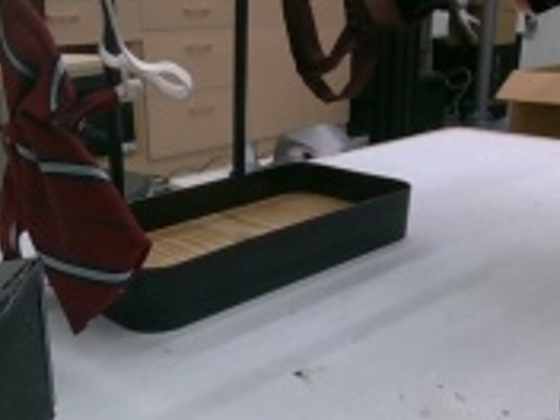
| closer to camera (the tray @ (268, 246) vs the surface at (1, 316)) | the surface at (1, 316) |
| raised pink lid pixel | not in view |
